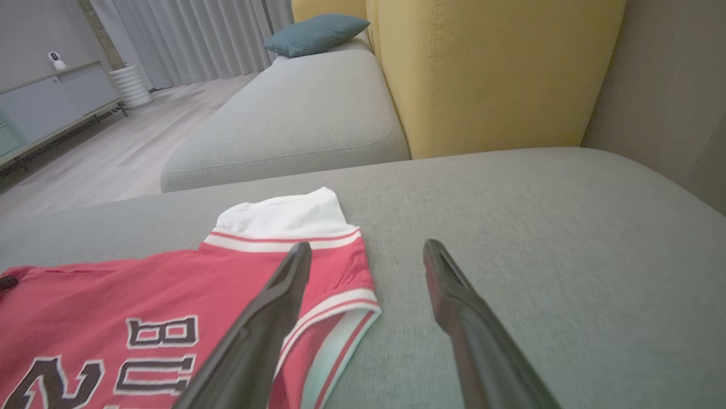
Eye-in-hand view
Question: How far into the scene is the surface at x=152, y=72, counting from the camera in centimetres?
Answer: 334.8 centimetres.

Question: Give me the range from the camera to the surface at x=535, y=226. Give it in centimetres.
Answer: 26.6 centimetres.

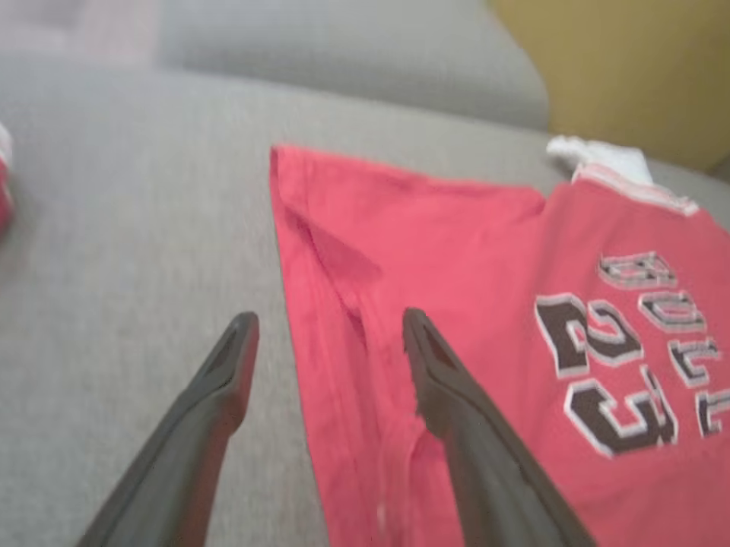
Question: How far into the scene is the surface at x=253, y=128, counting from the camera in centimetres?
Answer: 24.4 centimetres.

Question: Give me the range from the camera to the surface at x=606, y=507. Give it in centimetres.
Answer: 14.7 centimetres.

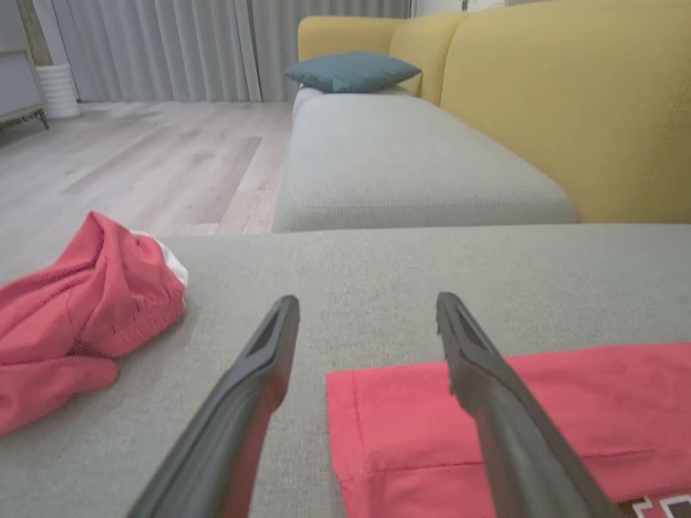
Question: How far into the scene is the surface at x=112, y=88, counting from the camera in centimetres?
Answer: 338.5 centimetres.

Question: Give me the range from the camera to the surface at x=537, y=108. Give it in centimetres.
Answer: 81.8 centimetres.

